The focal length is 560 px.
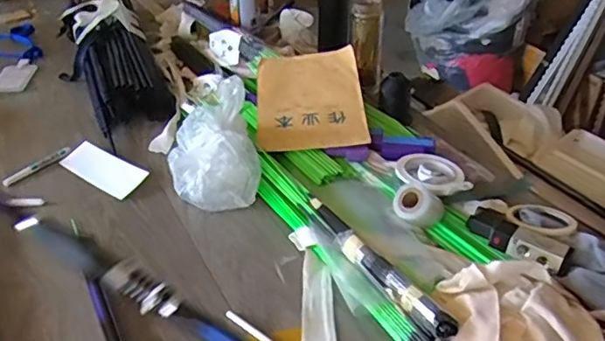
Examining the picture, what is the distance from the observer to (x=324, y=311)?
0.683 m

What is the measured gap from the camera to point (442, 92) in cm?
189.3

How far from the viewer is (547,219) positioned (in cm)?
78.0

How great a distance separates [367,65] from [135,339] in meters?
0.691

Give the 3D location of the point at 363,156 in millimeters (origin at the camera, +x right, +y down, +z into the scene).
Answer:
(97, -23, 896)

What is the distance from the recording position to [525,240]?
71.7 centimetres

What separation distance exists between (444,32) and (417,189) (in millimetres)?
2042

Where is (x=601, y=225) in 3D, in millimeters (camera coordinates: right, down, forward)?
(633, 116, 1186)

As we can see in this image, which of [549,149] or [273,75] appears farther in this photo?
[549,149]

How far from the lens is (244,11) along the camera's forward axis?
1.226 m

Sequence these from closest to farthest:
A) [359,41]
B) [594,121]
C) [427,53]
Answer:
[359,41] → [594,121] → [427,53]

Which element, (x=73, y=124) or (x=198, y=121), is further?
(x=73, y=124)

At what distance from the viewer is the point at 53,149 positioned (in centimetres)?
97.6

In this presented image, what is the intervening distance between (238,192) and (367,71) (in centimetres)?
41.9

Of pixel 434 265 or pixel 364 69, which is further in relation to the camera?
pixel 364 69

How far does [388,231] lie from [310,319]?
0.523 feet

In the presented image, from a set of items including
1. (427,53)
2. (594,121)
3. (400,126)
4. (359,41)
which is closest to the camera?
(400,126)

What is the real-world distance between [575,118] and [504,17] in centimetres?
54.6

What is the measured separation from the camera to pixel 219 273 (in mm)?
747

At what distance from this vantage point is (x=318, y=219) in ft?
2.499

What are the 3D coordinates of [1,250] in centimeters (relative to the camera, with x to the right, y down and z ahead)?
(-41.2, 10.9, 76.8)

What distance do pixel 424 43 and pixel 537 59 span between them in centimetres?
52.3

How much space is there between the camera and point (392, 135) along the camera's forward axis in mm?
948
